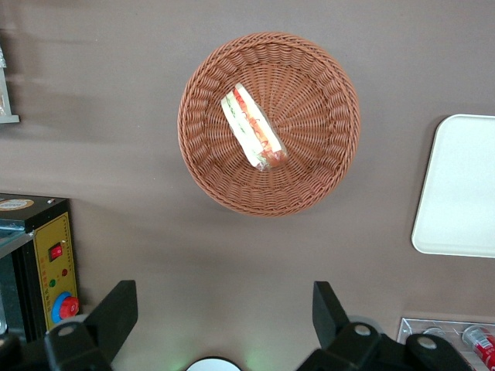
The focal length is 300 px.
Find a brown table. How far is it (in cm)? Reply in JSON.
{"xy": [93, 209], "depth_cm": 59.2}
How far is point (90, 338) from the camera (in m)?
0.103
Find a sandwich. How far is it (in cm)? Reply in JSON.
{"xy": [254, 129], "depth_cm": 43.5}
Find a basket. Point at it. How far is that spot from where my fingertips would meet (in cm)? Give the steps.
Where the fingertips would meet: pixel (227, 285), depth ≈ 16.3 cm
Basket: pixel (324, 166), depth ≈ 52.2 cm
Forward = object depth − fingertip depth = 52.2 − 16.3 = 35.9 cm
Right of the fingertips ≈ 14.2 cm
Down from the fingertips ≈ -9.2 cm
Total distance = √(forward² + right² + down²) = √(35.9² + 14.2² + (-9.2)²) = 39.7 cm
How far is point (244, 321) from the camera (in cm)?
65.2
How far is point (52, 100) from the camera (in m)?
0.536
